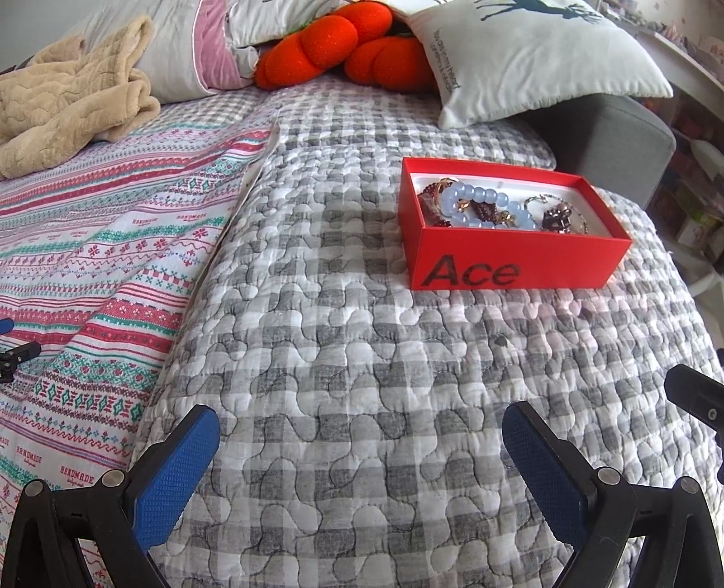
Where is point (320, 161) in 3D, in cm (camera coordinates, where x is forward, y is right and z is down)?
(35.2, -4.9, -16.2)

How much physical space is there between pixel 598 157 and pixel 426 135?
0.27 meters

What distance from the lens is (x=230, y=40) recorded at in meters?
0.60

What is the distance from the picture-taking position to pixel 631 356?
0.20 m

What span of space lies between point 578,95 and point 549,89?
47mm

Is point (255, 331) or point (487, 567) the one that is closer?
point (487, 567)

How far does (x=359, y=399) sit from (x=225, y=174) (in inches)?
14.45

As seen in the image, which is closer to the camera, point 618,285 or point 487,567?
point 487,567

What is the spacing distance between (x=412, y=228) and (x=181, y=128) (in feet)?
1.85

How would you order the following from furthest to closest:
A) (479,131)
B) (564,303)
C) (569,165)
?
(479,131), (569,165), (564,303)

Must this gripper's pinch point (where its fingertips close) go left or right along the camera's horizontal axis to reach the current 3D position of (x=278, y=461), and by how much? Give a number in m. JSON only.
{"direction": "left", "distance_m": 0.043}

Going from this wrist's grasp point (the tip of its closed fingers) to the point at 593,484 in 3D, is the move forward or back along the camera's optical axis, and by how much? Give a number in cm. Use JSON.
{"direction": "back", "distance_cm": 7.3}

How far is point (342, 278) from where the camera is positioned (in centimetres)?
23.8

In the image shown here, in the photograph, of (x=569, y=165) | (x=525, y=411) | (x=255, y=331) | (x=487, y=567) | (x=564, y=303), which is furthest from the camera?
(x=569, y=165)

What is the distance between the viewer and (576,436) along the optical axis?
0.532 ft

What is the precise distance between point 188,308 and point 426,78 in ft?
1.85

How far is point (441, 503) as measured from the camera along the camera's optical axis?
0.14 m

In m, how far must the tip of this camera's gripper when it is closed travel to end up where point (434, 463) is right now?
0.07

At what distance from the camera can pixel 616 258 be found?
0.21m

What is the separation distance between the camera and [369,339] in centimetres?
20.6

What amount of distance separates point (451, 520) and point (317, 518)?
0.218 feet

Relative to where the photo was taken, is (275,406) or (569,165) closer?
(275,406)

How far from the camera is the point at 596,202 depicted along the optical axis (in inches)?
9.23

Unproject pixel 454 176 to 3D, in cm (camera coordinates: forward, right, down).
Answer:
(25.5, 7.6, -10.6)

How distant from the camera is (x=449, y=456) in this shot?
6.27 inches

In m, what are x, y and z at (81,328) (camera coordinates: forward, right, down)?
(0.241, -0.278, 0.023)

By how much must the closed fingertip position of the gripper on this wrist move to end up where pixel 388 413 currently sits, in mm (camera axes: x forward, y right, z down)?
(44, 14, 24)
